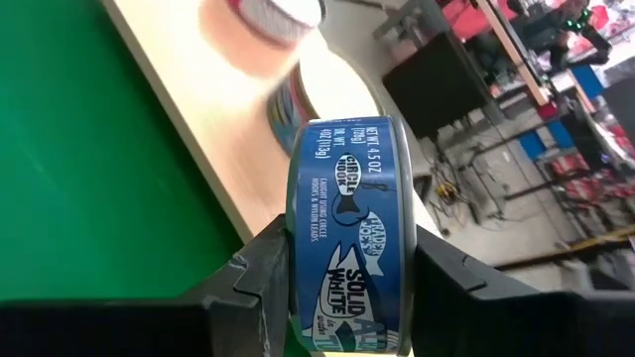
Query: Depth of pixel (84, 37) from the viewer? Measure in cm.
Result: I'd say 21.4 centimeters.
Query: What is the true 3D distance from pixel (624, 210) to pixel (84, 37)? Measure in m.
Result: approx 5.340 meters
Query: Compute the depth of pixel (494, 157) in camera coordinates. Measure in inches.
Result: Depth: 128.6 inches.
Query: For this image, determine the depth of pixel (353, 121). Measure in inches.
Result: That's 4.2 inches.
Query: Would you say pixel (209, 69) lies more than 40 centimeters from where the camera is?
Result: Nope.
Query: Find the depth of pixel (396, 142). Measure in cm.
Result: Roughly 9.7 centimeters.
